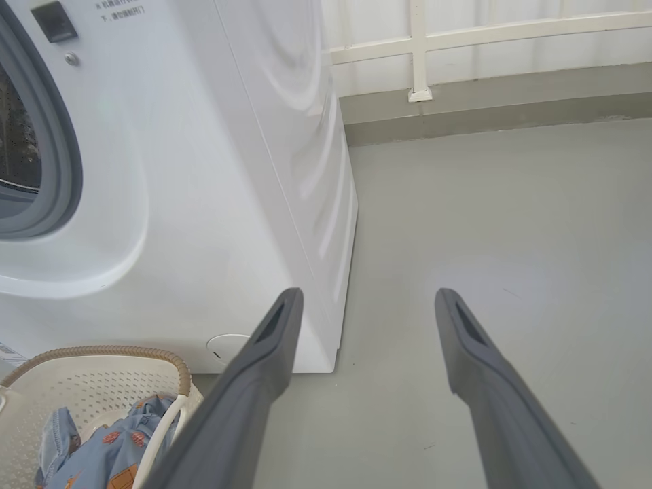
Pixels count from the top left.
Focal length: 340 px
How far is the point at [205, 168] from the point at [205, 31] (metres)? They're about 0.085 metres apart.
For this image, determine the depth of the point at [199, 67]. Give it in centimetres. Around 20.3 centimetres.
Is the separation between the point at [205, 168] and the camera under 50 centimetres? yep
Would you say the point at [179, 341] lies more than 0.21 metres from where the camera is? yep
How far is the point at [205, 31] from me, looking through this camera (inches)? Roughly 8.1 inches.
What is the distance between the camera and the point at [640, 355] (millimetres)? Looks like 385 millimetres.
